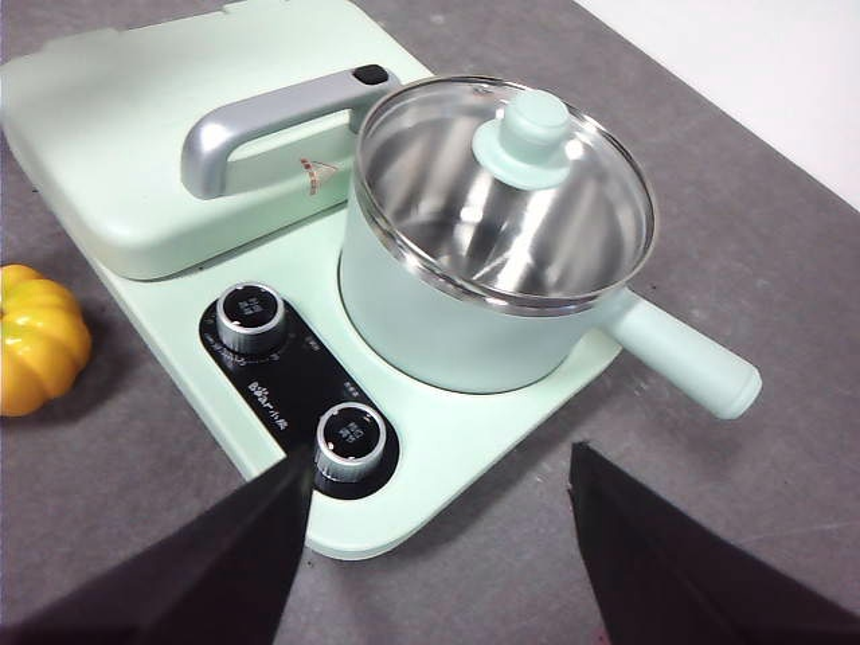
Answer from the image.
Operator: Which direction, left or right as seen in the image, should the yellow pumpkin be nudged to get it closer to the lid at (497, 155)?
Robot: right
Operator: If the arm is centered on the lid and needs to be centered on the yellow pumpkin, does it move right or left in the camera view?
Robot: left
